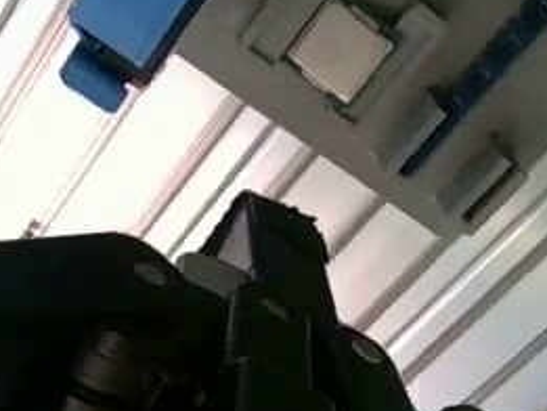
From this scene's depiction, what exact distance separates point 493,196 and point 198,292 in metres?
0.27

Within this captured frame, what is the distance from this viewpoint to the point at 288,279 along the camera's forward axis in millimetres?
136

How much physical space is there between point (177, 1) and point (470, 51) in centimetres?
19.4

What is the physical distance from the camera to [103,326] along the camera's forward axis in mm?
103

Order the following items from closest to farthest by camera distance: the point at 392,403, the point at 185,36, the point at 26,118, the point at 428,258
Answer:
the point at 392,403, the point at 185,36, the point at 26,118, the point at 428,258

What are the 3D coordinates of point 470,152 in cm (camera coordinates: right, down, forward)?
(8.5, -2.2, 37.3)

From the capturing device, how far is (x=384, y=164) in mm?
358

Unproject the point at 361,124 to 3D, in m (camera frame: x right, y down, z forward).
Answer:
(0.037, -0.034, 0.365)

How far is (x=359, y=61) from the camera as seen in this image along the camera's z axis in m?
0.35

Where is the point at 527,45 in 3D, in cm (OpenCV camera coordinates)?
(9.5, -6.0, 33.1)

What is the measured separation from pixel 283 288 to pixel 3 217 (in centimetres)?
29.2

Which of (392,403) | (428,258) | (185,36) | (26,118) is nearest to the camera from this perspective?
(392,403)

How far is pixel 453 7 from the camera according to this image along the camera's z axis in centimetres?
34.8

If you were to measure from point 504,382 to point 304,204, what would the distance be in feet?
0.49

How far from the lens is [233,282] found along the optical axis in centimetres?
13.1

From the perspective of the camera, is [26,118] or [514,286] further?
[514,286]

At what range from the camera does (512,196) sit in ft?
1.30

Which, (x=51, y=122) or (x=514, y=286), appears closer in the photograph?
(x=51, y=122)

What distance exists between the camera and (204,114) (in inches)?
14.71

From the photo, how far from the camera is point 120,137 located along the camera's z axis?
37.7cm

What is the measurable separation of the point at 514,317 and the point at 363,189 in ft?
0.35

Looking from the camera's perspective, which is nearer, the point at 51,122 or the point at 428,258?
the point at 51,122
